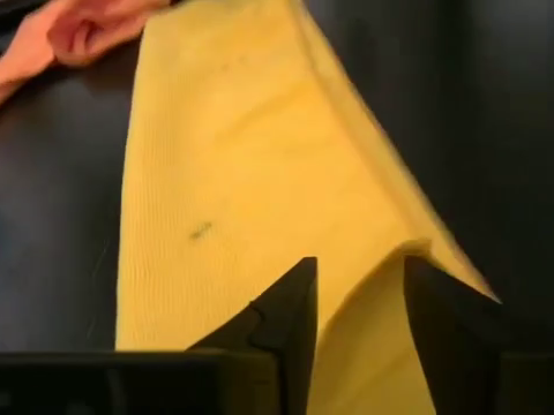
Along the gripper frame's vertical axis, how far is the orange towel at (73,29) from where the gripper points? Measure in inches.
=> up 4.0 inches
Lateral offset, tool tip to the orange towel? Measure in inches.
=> left 10.5 inches
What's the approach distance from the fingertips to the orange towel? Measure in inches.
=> 12.3 inches
